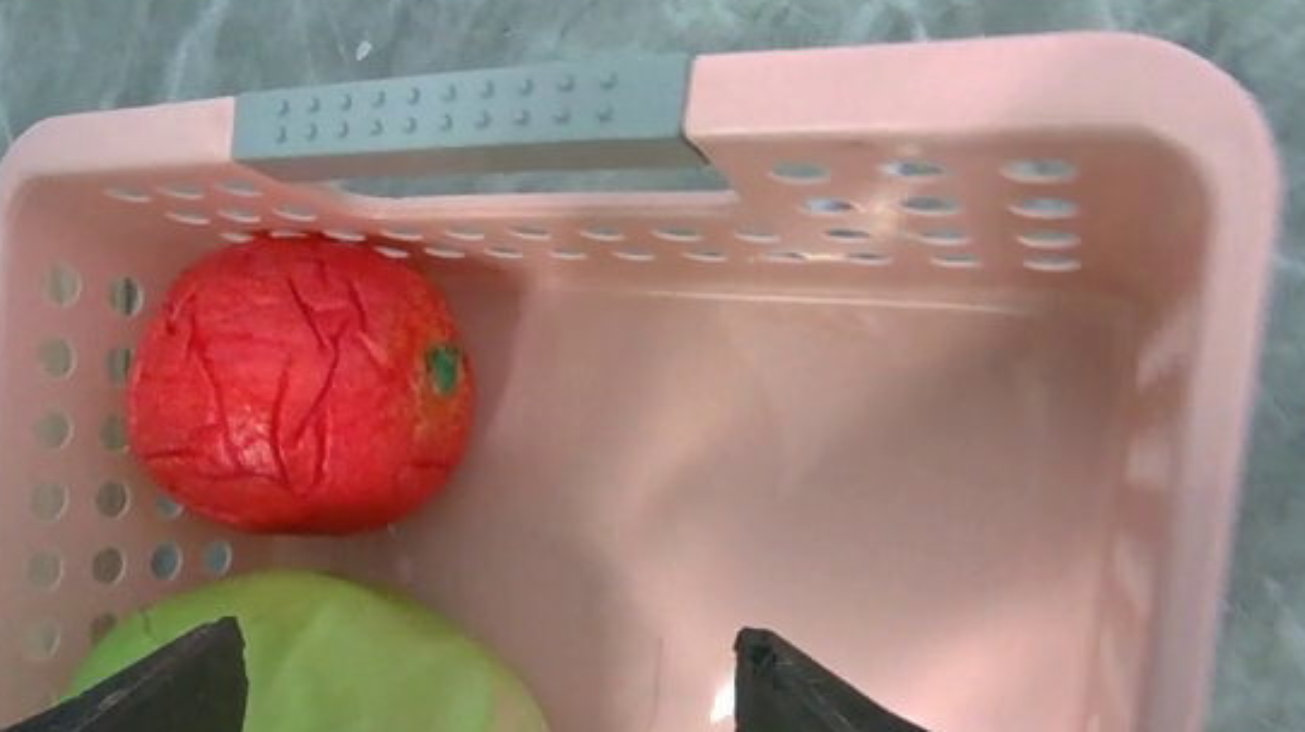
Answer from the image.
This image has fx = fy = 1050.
How broad is the red wrinkled fruit at pixel [302, 388]?
A: 0.01 metres
B: 0.07 metres
C: 0.02 metres
D: 0.03 metres
B
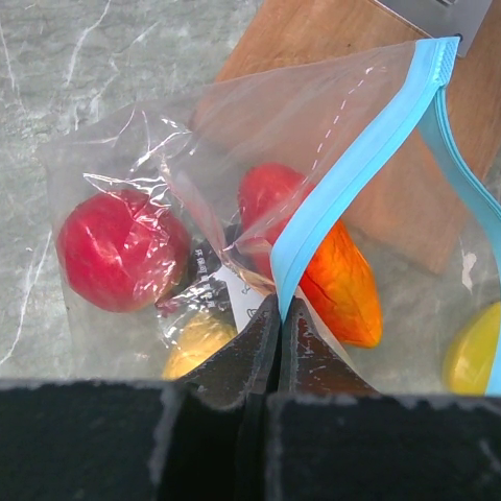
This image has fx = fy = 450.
How broad is the red fruit at pixel [124, 240]?
A: 0.02 metres
B: 0.03 metres
C: 0.01 metres
D: 0.07 metres
D
